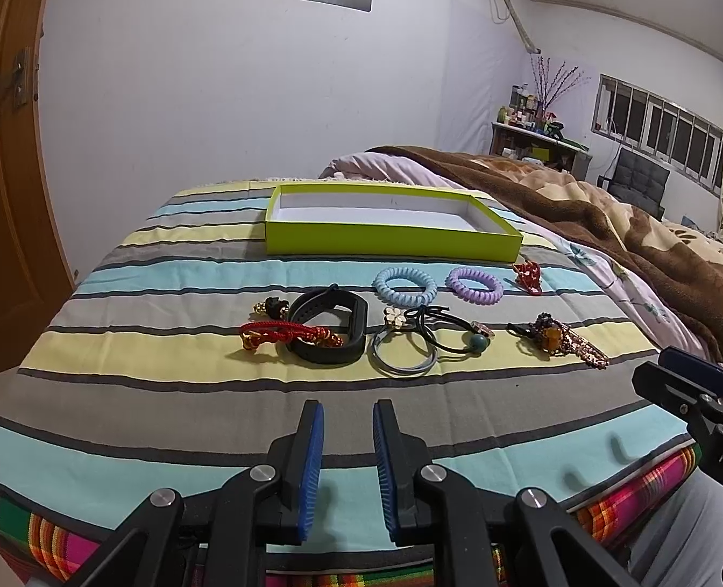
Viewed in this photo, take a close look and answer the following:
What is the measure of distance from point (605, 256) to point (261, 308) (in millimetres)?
647

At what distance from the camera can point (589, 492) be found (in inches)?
4.91

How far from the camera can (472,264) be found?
340 millimetres

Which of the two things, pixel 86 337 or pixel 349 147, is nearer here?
pixel 86 337

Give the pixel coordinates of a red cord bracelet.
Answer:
(291, 335)

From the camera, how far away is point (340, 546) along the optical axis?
0.343ft

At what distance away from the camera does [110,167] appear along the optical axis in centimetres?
92.3

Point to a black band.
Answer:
[358,329]

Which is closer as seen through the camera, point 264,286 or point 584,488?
point 584,488

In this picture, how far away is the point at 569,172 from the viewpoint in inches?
77.30

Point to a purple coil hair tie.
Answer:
(475, 285)

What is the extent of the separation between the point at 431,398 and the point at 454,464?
0.046m

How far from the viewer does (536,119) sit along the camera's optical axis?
2185mm

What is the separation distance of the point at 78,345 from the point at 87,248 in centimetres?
122.5

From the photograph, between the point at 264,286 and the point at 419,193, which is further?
the point at 419,193

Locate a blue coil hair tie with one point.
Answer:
(405,285)

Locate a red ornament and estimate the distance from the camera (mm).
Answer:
[529,277], 313 mm

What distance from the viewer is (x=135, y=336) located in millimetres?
200

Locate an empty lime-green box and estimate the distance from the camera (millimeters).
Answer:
(393, 238), 322 millimeters

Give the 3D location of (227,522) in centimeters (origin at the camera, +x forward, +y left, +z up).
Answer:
(5.4, 2.8, -4.8)

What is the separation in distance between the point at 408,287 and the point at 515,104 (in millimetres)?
2801

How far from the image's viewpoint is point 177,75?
91.5cm

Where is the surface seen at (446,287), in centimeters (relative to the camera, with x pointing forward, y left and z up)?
(29.2, -7.6, 0.6)
